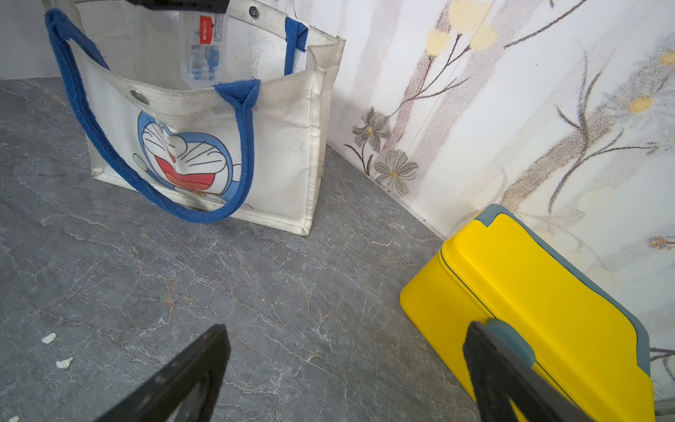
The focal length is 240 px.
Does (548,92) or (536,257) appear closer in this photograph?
(536,257)

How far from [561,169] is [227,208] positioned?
47.5cm

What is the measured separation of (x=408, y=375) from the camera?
11.97 inches

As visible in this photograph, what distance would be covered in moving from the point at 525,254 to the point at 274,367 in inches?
12.62

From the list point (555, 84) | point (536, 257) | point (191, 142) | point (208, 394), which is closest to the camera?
point (208, 394)

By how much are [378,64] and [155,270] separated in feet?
1.614

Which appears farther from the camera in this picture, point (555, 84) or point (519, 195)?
point (519, 195)

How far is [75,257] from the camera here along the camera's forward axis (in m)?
0.276

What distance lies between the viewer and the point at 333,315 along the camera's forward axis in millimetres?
324

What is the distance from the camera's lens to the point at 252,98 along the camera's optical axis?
20.6 cm

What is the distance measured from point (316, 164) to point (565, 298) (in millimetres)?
316

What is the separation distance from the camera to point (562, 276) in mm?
280

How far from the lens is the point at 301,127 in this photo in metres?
0.268

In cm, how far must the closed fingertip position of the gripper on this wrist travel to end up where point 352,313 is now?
25.6

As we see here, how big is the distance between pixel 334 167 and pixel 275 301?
31.3 cm

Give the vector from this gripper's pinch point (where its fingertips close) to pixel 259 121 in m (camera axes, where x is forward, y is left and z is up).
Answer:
(0.146, 0.084, 0.130)

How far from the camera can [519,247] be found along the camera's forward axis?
295 millimetres

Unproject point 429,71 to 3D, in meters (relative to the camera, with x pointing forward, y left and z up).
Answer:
(0.425, -0.156, 0.223)

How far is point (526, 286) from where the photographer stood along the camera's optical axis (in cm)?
25.3

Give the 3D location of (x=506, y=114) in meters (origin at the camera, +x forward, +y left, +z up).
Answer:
(0.379, -0.261, 0.135)

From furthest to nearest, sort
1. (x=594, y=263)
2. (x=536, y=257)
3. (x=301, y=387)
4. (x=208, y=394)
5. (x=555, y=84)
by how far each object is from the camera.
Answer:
(x=594, y=263) > (x=555, y=84) > (x=536, y=257) > (x=301, y=387) > (x=208, y=394)

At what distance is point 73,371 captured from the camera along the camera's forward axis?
8.60 inches

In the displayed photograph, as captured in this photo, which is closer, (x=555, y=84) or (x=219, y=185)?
(x=219, y=185)

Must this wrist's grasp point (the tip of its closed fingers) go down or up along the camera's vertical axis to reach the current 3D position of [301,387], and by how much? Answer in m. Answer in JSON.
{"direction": "down", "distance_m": 0.137}

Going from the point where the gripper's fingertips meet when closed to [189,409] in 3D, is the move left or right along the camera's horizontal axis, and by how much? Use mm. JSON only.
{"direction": "left", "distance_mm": 53}

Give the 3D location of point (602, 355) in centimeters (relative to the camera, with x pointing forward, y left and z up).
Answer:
(22.1, -24.2, -13.1)

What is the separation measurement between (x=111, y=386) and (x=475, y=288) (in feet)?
1.191
